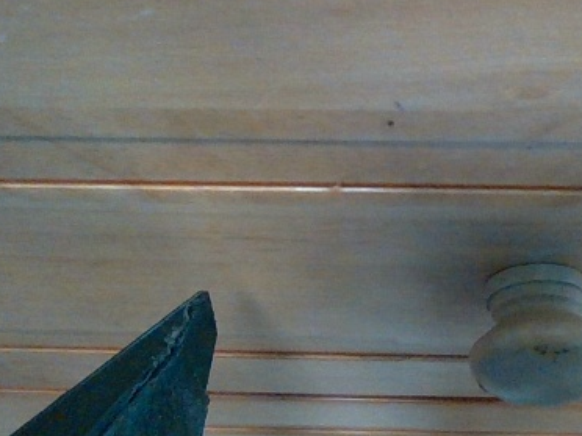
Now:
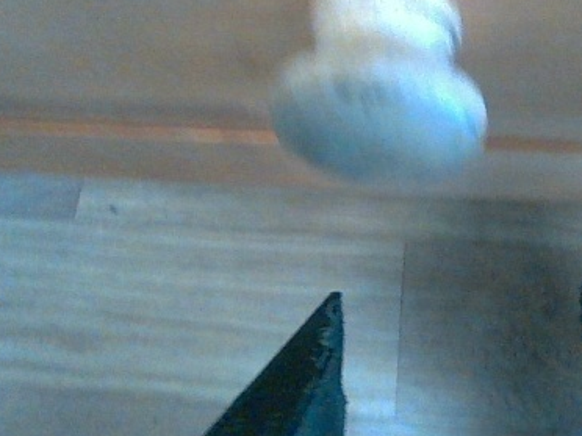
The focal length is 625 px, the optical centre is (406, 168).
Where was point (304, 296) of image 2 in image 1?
out of view
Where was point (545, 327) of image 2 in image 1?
out of view
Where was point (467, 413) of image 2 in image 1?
out of view
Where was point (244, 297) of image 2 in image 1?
out of view
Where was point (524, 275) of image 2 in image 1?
out of view
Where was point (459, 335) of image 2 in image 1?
out of view
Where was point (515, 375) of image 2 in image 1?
out of view
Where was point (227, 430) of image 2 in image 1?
on the gripper
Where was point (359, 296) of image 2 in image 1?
out of view
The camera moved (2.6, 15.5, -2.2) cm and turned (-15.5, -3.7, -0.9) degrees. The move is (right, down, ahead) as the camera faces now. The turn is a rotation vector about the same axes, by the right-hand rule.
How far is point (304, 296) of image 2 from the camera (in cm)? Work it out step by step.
In image 1: out of view, so can't triangulate
Depth by eye ≈ 39.3 cm
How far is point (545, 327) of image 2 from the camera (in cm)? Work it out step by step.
In image 1: out of view, so can't triangulate
Depth by eye ≈ 37.5 cm
